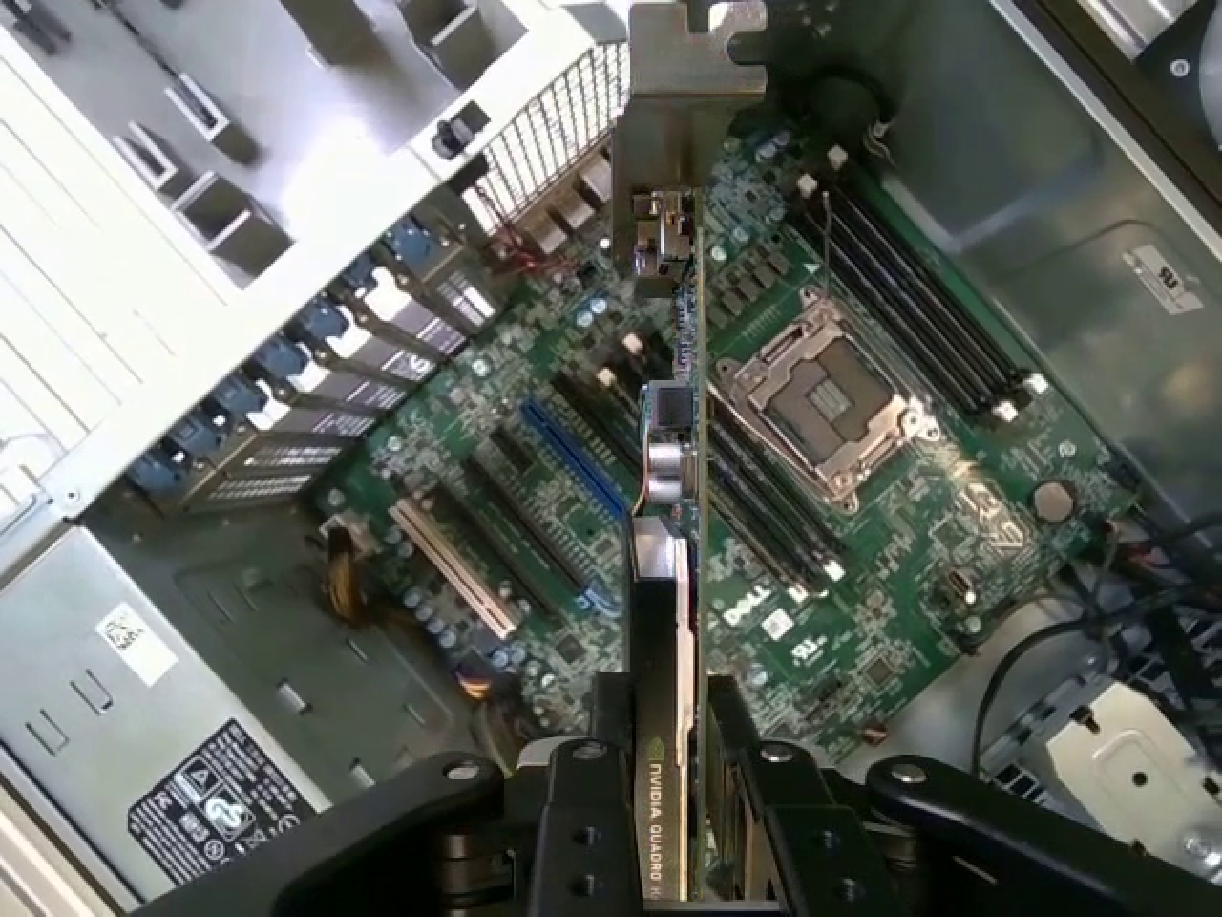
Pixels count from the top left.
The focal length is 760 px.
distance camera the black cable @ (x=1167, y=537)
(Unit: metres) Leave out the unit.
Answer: 0.377
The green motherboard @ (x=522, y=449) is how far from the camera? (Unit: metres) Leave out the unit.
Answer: 0.378
